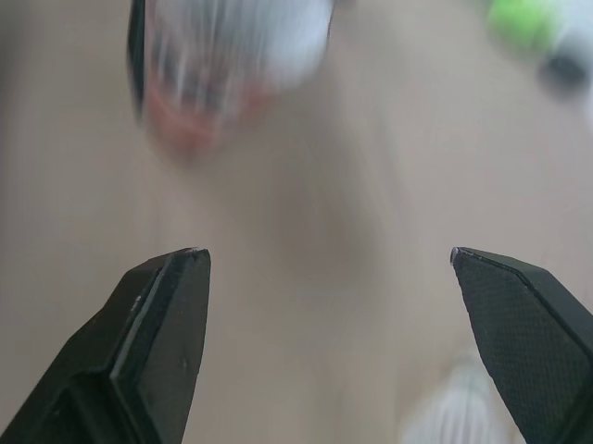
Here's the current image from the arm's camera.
- Depth reading at the point at (467, 268), in cm? Answer in JSON.
- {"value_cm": 9.7}
- distance from camera to the point at (132, 285), in cm? Answer in JSON.
- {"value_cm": 7.0}
- Where along the depth axis is the point at (553, 298), counting from the camera, in cm? Answer in JSON.
- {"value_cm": 6.8}
